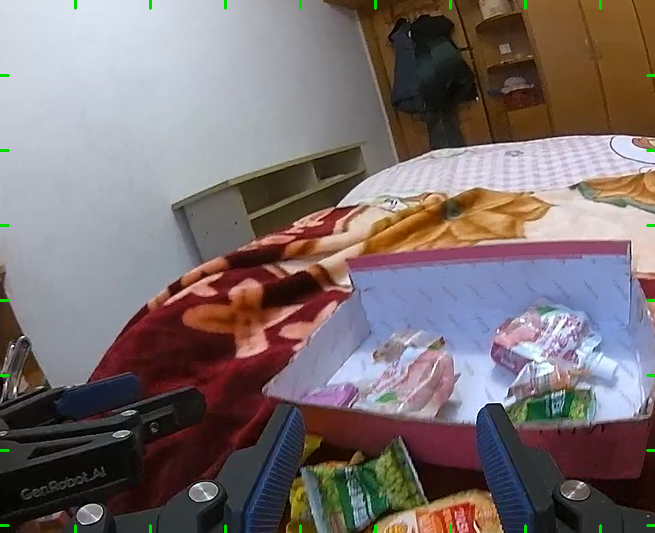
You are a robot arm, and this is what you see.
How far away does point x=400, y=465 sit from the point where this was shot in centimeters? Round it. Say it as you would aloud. Twenty-three centimetres
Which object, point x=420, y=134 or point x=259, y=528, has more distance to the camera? Point x=420, y=134
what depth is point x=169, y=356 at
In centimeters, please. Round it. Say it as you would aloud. Forty-five centimetres
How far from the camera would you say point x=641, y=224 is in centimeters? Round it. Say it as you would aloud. Forty-six centimetres
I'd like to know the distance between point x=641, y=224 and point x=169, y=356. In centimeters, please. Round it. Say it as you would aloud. Sixty-seven centimetres
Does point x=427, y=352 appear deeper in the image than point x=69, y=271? No
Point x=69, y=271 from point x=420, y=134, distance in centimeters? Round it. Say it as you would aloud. Three hundred three centimetres
